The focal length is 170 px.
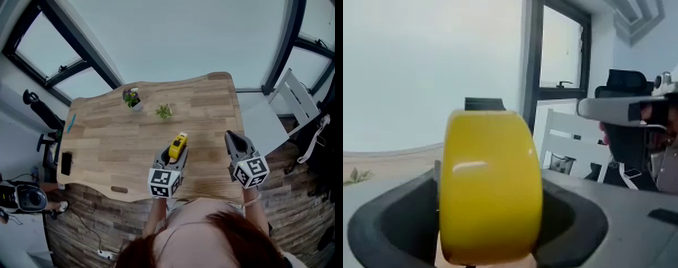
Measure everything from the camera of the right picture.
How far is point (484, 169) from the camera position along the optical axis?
0.074 m

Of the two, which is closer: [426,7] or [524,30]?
[426,7]

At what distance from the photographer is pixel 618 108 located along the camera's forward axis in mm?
181

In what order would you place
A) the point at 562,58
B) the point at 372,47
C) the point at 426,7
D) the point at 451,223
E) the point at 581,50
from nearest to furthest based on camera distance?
the point at 451,223 → the point at 372,47 → the point at 426,7 → the point at 562,58 → the point at 581,50

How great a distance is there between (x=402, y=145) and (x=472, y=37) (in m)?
0.780

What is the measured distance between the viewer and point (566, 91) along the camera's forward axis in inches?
63.40

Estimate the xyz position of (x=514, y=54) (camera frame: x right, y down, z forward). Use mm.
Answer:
(45, -573, 1137)

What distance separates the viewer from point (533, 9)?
41.14 inches

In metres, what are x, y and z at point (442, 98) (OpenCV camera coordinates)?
(-0.391, -0.196, 0.910)

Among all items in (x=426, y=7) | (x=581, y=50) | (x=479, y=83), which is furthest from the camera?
(x=581, y=50)

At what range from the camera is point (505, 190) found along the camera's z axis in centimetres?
7.5

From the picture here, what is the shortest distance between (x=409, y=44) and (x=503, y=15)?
68.1cm

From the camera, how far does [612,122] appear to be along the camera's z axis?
0.193m

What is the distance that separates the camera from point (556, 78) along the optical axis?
1.506 metres

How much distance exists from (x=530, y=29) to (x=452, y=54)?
25.28 inches

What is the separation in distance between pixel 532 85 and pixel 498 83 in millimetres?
265

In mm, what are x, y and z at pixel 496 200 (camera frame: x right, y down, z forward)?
(-5, 29, 74)

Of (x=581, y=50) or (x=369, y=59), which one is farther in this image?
(x=581, y=50)

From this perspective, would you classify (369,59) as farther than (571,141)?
No

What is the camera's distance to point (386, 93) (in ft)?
2.271

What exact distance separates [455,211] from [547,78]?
4.825ft

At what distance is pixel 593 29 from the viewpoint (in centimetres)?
159.5
